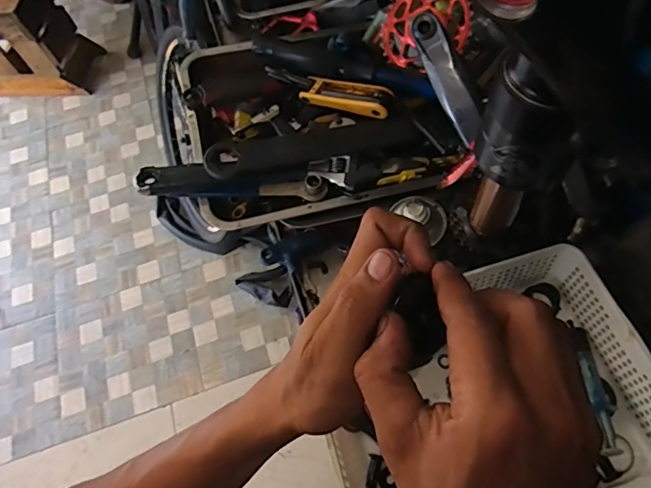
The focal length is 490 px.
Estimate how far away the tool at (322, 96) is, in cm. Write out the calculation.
Edges: (267, 74), (394, 95)
Actual size across the line of sight ~ 17.2 cm
Apparent size = sqrt((394 - 267)**2 + (95 - 74)**2) = 129 px
Distance = focal length * actual size / apparent size = 490 * 17.2 / 129 = 65.3 cm
